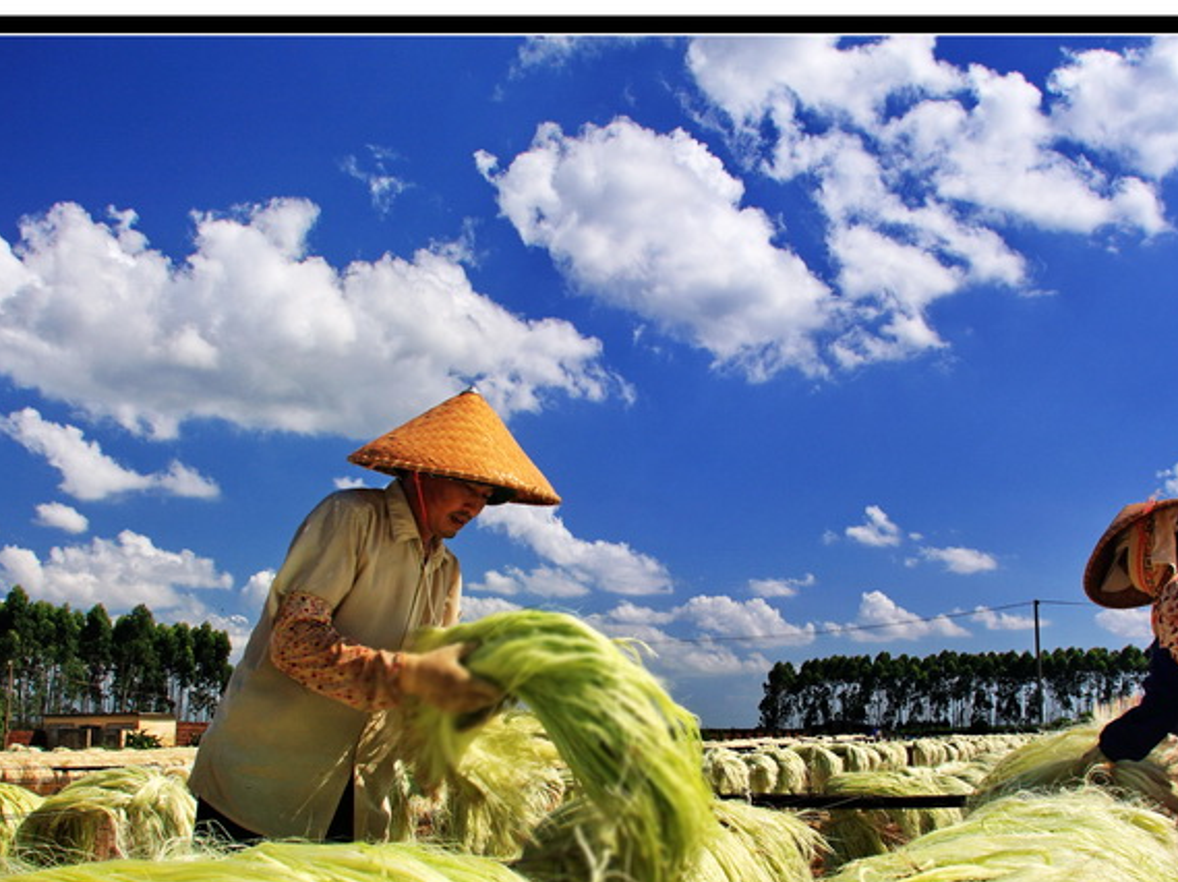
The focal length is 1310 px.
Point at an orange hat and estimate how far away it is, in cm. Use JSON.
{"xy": [460, 450], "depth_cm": 275.0}
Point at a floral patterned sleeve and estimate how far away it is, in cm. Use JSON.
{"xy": [332, 657], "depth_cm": 241.0}
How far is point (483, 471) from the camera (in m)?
2.73
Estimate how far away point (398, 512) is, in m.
2.84
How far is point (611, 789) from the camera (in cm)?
185.8
